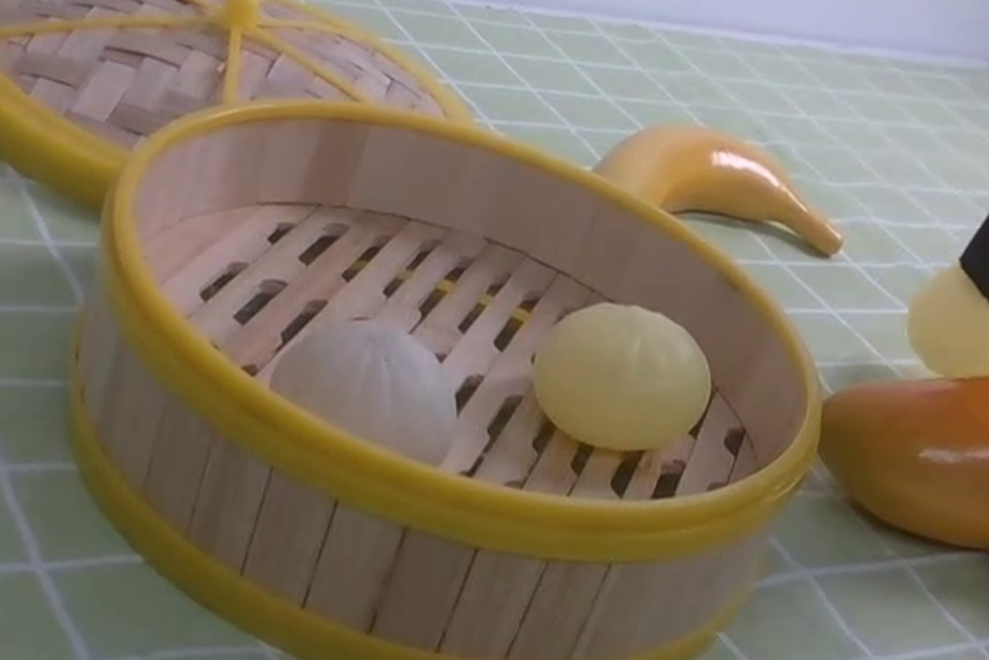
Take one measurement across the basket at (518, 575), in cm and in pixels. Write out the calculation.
True span ~ 19.0 cm
Opposite edges: (98, 271), (760, 547)
Span in the image = sqrt((760 - 98)**2 + (547 - 271)**2) = 717 px
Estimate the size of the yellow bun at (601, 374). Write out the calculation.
True span ~ 5.3 cm
Opposite edges: (533, 364), (709, 391)
Span in the image = sqrt((709 - 533)**2 + (391 - 364)**2) = 178 px
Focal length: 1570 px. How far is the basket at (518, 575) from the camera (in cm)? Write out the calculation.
Distance = focal length * true span / span in the image = 1570 * 19.0 / 717 = 41.6 cm
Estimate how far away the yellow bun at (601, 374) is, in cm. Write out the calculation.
Distance = focal length * true span / span in the image = 1570 * 5.3 / 178 = 46.7 cm
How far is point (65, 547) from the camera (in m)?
0.40
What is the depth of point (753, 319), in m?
0.51
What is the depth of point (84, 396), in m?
0.43
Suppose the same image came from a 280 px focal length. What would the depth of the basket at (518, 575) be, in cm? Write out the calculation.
Distance = focal length * true span / span in the image = 280 * 19.0 / 717 = 7.4 cm
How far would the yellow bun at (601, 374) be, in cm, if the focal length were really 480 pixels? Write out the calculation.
Distance = focal length * true span / span in the image = 480 * 5.3 / 178 = 14.3 cm
